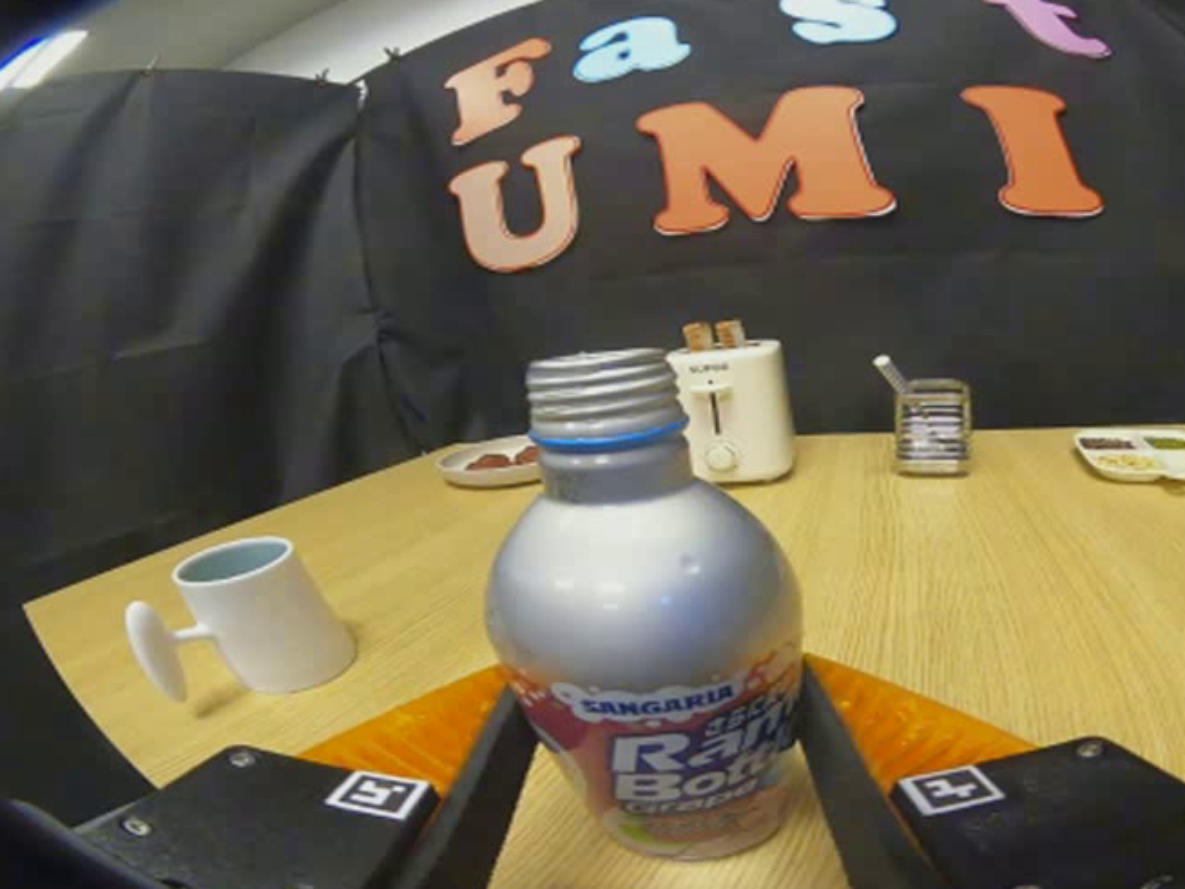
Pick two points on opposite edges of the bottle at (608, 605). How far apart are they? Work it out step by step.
Real size ≈ 6.0 cm
Edges: (486, 605), (799, 605)
Apparent size = 799 - 486 = 313 px
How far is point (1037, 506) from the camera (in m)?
0.393
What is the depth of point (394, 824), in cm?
6.4
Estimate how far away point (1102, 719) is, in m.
0.164
